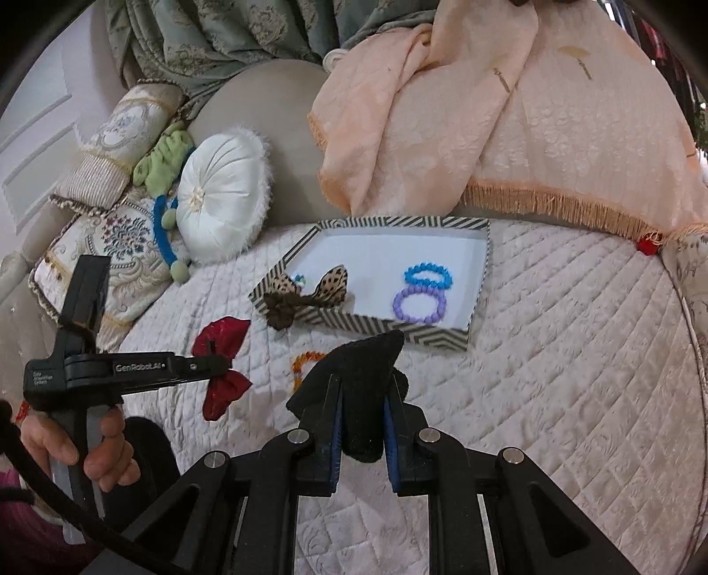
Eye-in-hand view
- deeper object, the leopard bow at (x=332, y=286) vs point (x=161, y=224): Point (x=161, y=224).
- camera depth of the red bow hair clip at (x=230, y=337): 239 millimeters.
- point (x=522, y=315) depth from viewpoint: 275 millimeters.
- point (x=222, y=133) distance from lens: 575 millimeters.
- camera depth of point (x=453, y=337): 259 millimeters.
- true distance the red bow hair clip at (x=230, y=337) to the leopard bow at (x=332, y=286): 168 millimeters.
- straight-line distance point (x=161, y=224) to point (x=397, y=343): 894 millimeters.
- closer to viewer point (x=397, y=343) vs point (x=244, y=372): Point (x=397, y=343).
